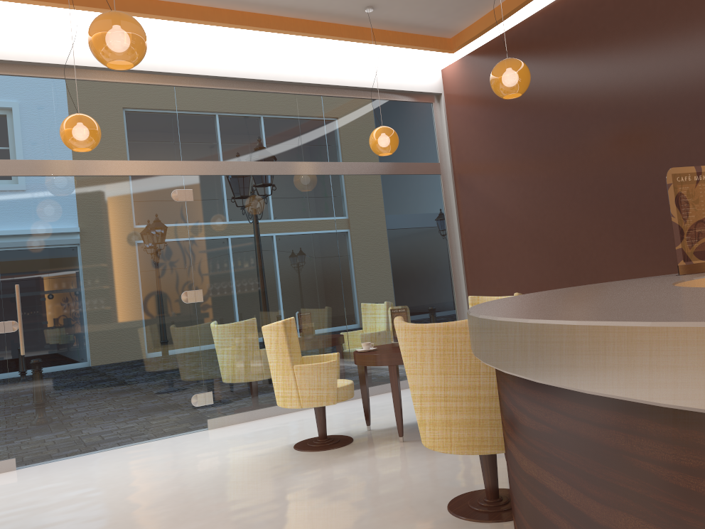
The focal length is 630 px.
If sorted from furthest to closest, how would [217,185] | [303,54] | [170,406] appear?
[303,54] > [217,185] > [170,406]

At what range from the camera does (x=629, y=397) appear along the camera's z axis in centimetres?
78

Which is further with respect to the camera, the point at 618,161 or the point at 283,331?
the point at 618,161

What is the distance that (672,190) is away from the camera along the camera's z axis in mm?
2407

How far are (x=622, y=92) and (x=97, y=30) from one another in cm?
436

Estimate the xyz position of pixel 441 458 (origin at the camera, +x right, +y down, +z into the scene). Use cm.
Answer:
(60, 130, 422)

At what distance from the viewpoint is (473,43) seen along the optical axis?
23.8 feet

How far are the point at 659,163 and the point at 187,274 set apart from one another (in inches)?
172

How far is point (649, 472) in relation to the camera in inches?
32.8

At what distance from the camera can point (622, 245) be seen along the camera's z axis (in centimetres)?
567

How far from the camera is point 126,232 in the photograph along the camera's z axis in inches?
233

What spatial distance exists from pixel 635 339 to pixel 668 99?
5.08 metres

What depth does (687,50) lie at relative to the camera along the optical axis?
4886 millimetres

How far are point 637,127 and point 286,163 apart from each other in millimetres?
3442

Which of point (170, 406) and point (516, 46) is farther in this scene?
point (516, 46)

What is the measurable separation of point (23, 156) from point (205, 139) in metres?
1.66

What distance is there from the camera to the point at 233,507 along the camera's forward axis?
370 cm

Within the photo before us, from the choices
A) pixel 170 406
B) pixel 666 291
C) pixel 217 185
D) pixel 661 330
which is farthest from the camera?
pixel 217 185

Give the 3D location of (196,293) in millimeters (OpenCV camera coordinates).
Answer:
(-1527, 282, 6183)

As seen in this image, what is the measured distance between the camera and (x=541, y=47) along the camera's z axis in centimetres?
638

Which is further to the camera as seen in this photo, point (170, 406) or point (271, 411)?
point (271, 411)

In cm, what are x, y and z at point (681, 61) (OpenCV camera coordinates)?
(260, -160, 495)

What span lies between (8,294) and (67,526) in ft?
8.17
